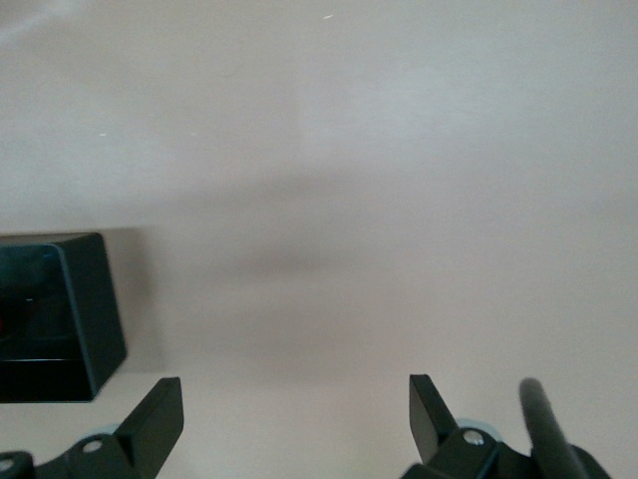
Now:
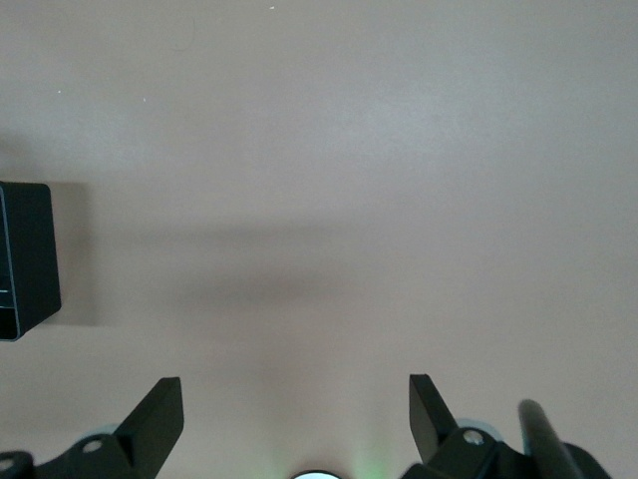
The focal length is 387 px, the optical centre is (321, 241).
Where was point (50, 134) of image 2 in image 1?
[97, 180]
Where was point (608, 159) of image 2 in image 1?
out of view
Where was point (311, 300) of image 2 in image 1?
[391, 331]
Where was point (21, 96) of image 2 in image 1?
[64, 143]
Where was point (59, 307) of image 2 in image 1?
[126, 356]
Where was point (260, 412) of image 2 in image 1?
[343, 446]
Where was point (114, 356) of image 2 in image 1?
[186, 400]
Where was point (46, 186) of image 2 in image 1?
[100, 235]
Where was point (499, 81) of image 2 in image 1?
[598, 71]
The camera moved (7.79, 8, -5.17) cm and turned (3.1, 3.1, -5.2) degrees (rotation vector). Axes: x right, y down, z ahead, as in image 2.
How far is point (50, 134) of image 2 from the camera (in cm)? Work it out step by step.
In image 1: (97, 180)
Lens distortion: small
Without the rotation = (97, 180) rotated by (-3.1, -3.1, 5.2) degrees = (76, 178)
Disparity in y = 178 − 134 = 44 px
Pixels from centre = 178 − 241 = -63 px
Depth = (focal length × move down − pixels from centre × move ahead) ÷ disparity = (387 × 8 − (-63) × (-5.17)) ÷ 44 = (3096 − 325.71) ÷ 44 = 2770.29 ÷ 44 = 63.0 cm
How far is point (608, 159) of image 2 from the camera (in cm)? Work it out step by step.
In image 1: out of view, so can't triangulate
Depth ≈ 57.4 cm
